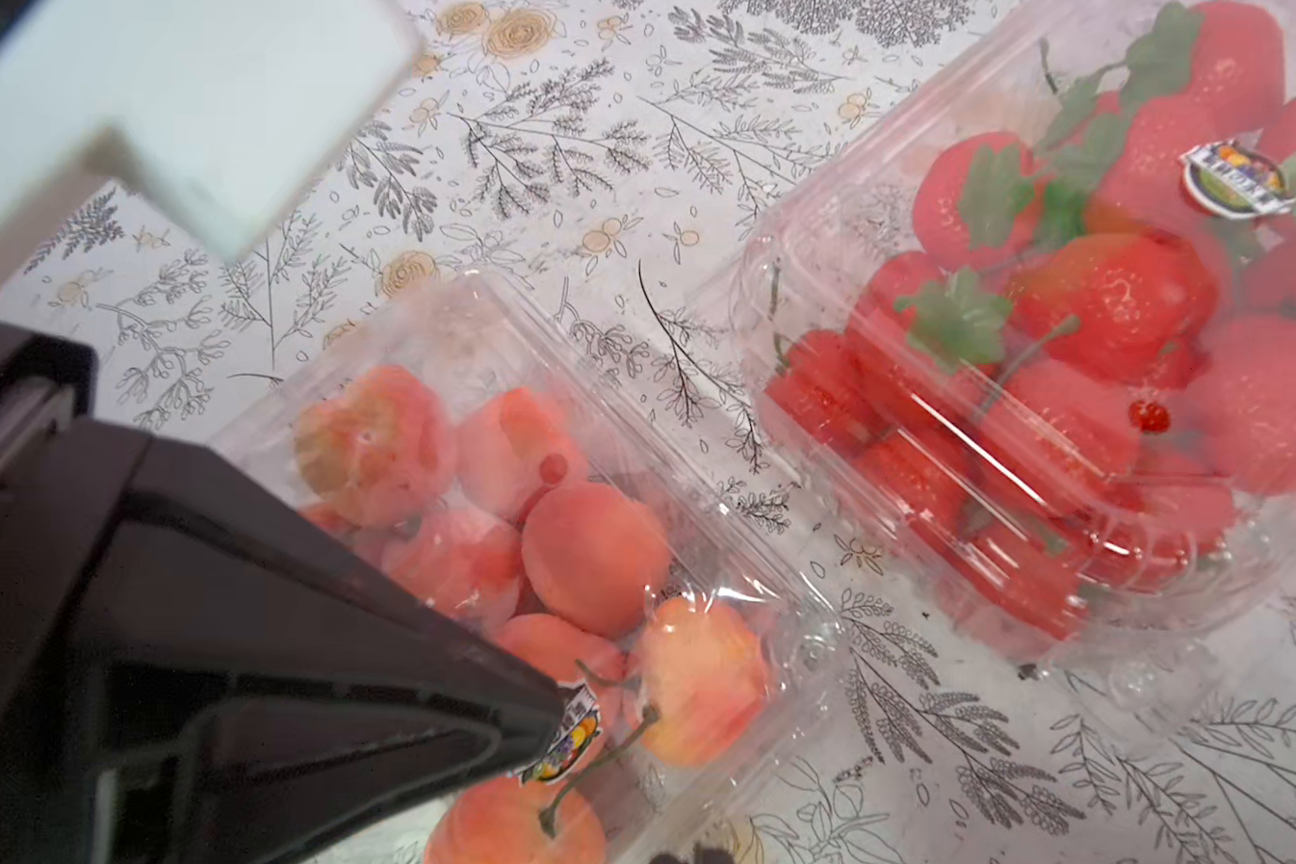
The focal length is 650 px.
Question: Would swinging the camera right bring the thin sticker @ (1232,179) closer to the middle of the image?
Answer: yes

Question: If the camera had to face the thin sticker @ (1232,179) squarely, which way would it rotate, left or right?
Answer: right

